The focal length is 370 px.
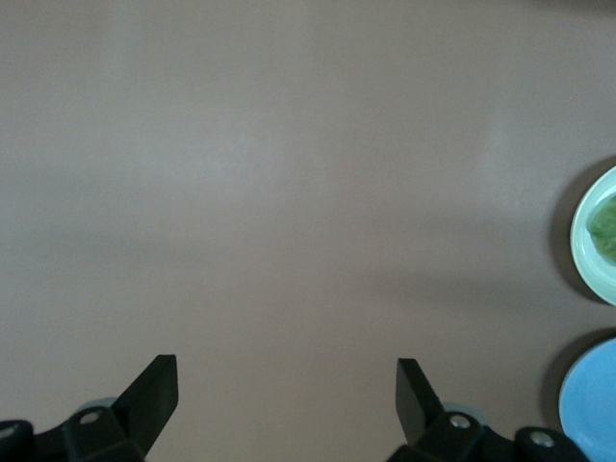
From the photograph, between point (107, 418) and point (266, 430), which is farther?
point (266, 430)

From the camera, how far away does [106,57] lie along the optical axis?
0.504m

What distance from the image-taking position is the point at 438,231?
0.494 m

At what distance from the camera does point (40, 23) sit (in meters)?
0.506

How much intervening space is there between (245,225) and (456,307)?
1.013ft

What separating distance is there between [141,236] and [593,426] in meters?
0.672

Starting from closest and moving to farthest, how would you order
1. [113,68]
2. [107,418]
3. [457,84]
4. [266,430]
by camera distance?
[107,418], [457,84], [113,68], [266,430]

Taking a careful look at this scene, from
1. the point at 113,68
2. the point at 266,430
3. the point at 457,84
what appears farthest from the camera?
the point at 266,430

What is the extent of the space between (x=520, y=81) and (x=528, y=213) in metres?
0.166

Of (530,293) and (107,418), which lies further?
(530,293)

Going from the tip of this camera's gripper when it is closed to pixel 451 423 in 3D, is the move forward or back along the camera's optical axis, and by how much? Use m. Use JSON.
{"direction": "back", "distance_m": 0.060}

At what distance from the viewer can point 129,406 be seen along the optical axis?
0.381ft

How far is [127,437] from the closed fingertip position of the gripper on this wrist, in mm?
70

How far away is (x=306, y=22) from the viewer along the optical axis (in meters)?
0.476

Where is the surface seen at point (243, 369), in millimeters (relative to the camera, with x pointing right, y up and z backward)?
(-98, -195, -543)

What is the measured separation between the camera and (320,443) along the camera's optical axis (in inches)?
21.49

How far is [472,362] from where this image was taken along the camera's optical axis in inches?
20.15

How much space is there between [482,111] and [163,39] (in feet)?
1.408

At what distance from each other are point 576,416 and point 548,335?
0.113 meters

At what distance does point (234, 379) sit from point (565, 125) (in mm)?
562

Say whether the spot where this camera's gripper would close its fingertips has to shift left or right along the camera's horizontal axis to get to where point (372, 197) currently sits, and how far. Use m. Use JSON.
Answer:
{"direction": "right", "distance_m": 0.093}

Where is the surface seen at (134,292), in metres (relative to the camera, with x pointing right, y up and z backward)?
(-0.259, -0.083, -0.543)

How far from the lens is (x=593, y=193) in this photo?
0.453 metres

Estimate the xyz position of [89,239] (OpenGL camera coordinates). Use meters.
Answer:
(-0.322, -0.006, -0.539)

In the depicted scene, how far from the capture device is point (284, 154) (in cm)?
49.9

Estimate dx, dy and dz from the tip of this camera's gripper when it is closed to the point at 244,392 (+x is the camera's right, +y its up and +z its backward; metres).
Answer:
(-0.087, -0.169, -0.382)
